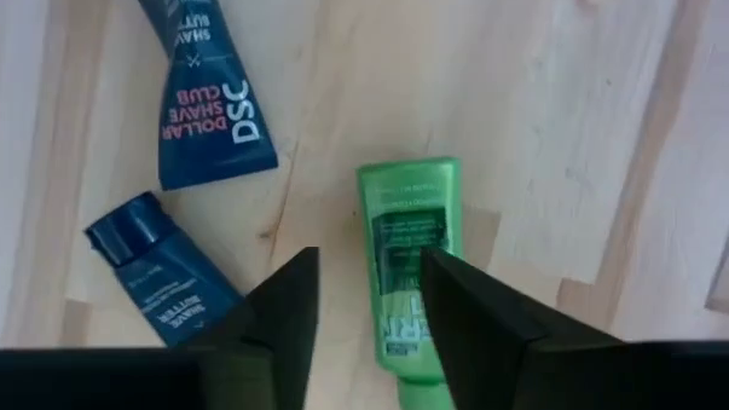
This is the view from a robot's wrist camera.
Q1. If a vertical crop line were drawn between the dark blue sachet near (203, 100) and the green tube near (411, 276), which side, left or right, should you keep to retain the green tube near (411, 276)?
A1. Right.

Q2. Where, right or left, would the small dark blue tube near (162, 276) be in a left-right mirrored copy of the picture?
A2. Right.

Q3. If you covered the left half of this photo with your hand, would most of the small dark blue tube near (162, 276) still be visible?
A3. No.

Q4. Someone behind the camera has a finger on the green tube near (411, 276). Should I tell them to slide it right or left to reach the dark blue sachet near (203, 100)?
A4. Left.

